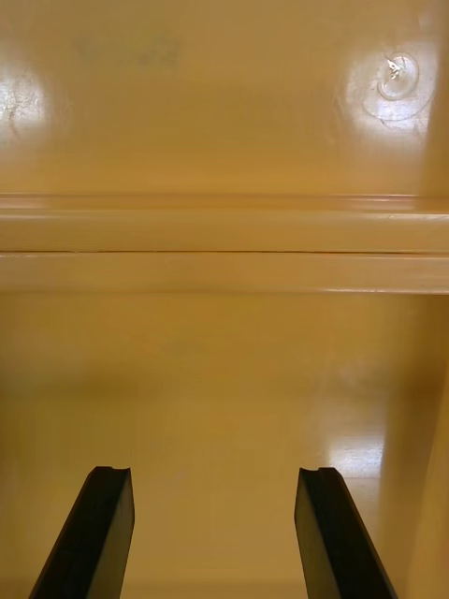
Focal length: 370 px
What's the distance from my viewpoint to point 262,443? Approximately 23.2 centimetres.
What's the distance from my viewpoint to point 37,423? Approximately 22.8 centimetres.
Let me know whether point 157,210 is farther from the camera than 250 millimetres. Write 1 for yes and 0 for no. 0
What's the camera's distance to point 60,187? Approximately 19.1 centimetres.
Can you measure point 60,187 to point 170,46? Approximately 8.8 centimetres.
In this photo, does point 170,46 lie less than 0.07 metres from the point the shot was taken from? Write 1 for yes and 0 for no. 0
